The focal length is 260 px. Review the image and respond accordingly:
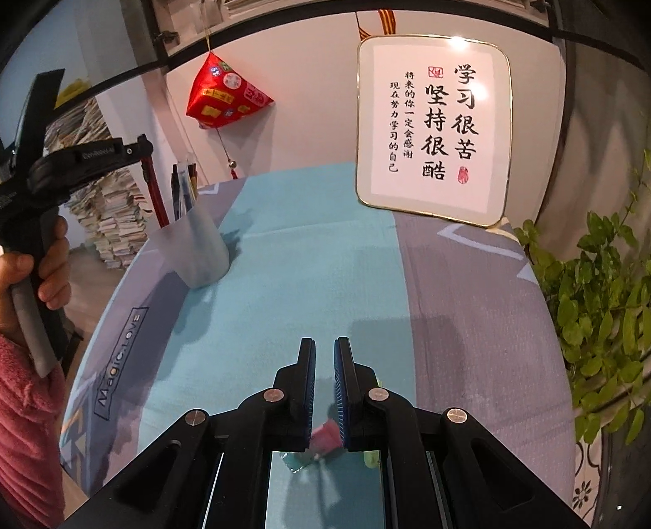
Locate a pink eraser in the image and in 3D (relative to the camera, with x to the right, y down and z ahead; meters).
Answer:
[326, 436], at (0.001, 0.118, 0.149)

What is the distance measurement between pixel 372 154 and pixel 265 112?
412 millimetres

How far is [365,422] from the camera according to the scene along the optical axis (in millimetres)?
69

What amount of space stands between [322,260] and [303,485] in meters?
0.219

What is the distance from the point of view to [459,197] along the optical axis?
0.269m

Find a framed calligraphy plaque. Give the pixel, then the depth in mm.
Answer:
(434,132), 254 mm

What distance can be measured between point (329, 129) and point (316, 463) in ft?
2.118

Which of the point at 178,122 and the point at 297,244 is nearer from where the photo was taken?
the point at 297,244

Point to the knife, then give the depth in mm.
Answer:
[155, 195], 219 mm

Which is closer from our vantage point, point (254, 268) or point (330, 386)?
point (330, 386)

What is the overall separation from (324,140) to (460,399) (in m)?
0.620

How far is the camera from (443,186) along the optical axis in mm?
274

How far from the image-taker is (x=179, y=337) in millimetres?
239

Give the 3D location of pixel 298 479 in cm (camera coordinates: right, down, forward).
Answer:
(-1.9, 15.2, 13.3)

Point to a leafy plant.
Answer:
[596,286]

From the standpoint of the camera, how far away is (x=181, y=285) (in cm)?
29.5

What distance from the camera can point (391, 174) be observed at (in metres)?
0.298

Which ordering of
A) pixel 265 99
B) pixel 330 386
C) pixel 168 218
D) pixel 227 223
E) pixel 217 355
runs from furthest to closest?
1. pixel 265 99
2. pixel 227 223
3. pixel 168 218
4. pixel 217 355
5. pixel 330 386

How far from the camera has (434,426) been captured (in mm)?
64

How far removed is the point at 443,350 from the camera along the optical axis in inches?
7.28

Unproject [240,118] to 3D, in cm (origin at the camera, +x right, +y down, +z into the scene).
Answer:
(-20.4, -35.7, 52.7)
